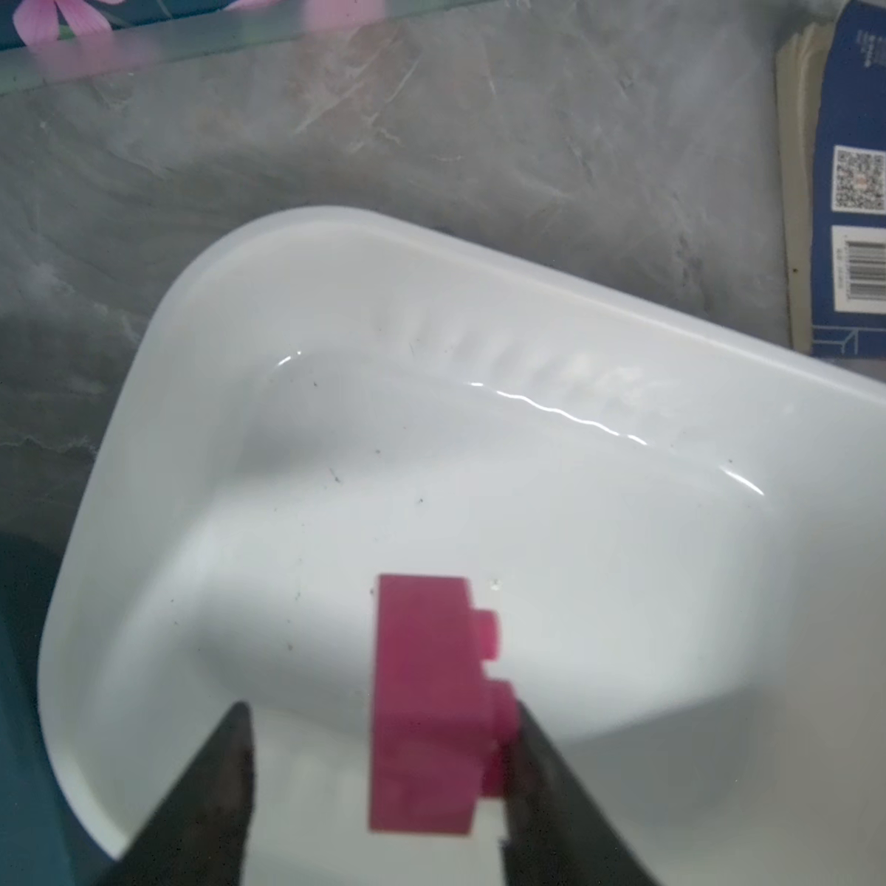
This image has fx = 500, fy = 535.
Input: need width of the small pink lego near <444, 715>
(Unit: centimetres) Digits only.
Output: 2.2
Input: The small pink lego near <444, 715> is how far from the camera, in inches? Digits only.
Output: 2.9
